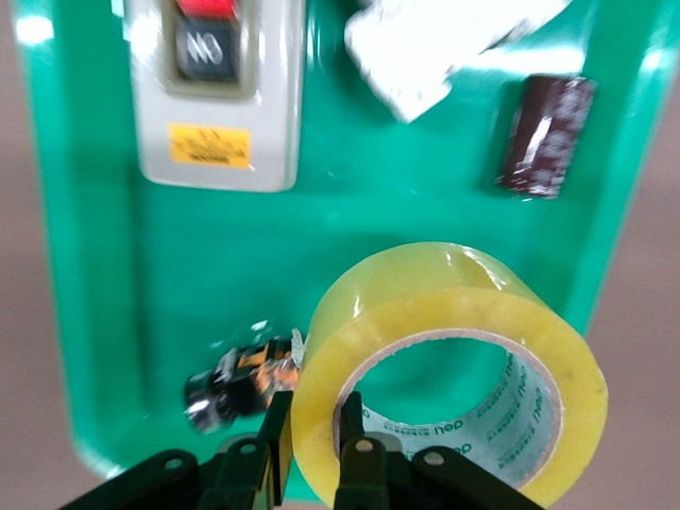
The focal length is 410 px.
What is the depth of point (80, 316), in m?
0.20
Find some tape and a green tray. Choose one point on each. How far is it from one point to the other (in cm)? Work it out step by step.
Tape: at (532, 432), depth ≈ 15.3 cm
Green tray: at (171, 275), depth ≈ 22.8 cm
Difference across the image ≈ 17.5 cm
Depth difference = 22.8 - 15.3 = 7.5 cm
Straight-line distance = sqrt(difference across the image^2 + depth difference^2) = sqrt(17.5^2 + 7.5^2) = 19.0 cm
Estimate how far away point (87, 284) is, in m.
0.20
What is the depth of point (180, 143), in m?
0.16
